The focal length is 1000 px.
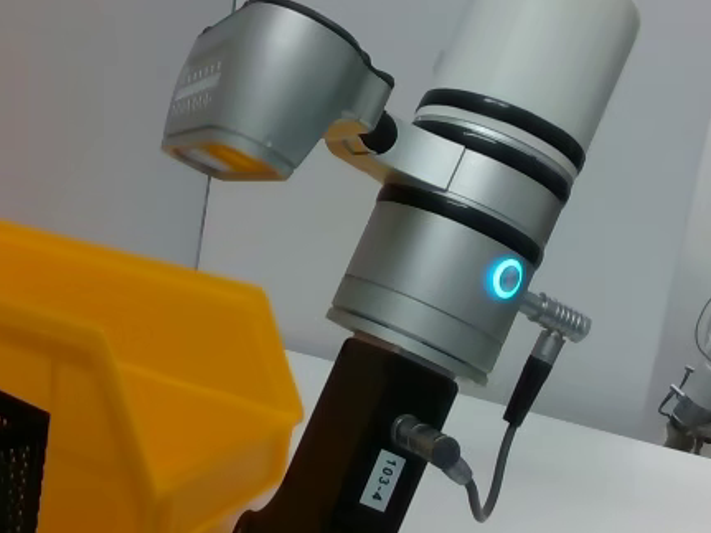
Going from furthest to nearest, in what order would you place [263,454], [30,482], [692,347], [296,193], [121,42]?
[692,347] > [296,193] > [121,42] > [263,454] > [30,482]

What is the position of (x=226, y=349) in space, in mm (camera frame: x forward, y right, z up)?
(526, -68, -44)

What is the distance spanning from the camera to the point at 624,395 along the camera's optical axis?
84.3 cm

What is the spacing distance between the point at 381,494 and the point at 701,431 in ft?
6.048

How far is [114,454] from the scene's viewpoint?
1.342 feet

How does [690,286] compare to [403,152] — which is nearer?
[403,152]

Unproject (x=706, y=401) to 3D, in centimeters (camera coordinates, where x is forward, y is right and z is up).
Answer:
(199.2, 67.5, -26.1)

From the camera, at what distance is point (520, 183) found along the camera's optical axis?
1.094 ft

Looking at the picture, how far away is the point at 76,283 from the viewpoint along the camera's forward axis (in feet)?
1.828

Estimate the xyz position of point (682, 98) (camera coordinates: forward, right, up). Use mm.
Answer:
(804, 254, 132)

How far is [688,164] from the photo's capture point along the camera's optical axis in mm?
813

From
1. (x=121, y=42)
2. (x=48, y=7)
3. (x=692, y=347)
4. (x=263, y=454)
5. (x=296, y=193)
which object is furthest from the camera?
(x=692, y=347)

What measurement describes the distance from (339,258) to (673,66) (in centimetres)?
31.0

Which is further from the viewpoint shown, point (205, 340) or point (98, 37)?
point (98, 37)

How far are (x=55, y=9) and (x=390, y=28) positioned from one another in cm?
31.0

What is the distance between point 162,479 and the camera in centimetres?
41.1

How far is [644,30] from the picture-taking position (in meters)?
0.803

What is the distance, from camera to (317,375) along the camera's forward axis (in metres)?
0.809

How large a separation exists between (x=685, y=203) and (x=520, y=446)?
24.6 cm

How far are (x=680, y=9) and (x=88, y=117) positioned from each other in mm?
459

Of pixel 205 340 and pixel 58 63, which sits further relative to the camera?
pixel 58 63

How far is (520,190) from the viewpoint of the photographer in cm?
33.4

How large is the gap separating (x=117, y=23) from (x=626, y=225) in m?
0.427
